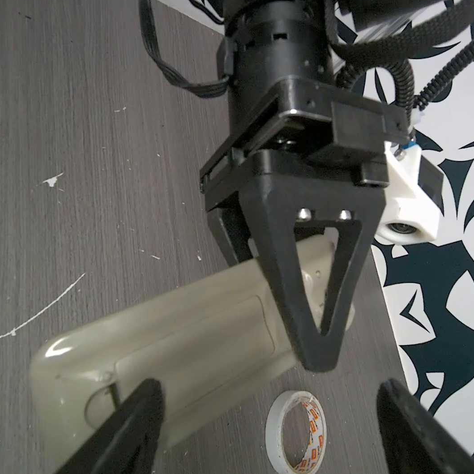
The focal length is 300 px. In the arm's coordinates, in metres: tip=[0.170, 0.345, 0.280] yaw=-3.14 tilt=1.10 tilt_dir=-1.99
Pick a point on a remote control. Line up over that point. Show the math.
Remote control: at (160, 345)
Spot straight below the gripper: (223, 394)
Gap right in the image ≈ -0.026 m
Gap up in the image ≈ 0.014 m
Image right, in the arm's axes = (cos(yaw), sin(yaw)) = (cos(-3.14), sin(-3.14)) = (-1.000, -0.002)
Image up, in the arm's axes = (-sin(yaw), cos(yaw)) = (0.002, -1.000)
Move = gap right × image right + gap up × image up = -0.026 × (-1.000, -0.002) + 0.014 × (0.002, -1.000) = (0.026, -0.014) m
Goal = tip + move = (0.170, 0.345) + (0.026, -0.014) = (0.196, 0.331) m
Distance to move = √(0.026² + (-0.014)²) = 0.030 m
Lined up before moving (within 0.02 m)? 0.030 ≥ 0.02, so no
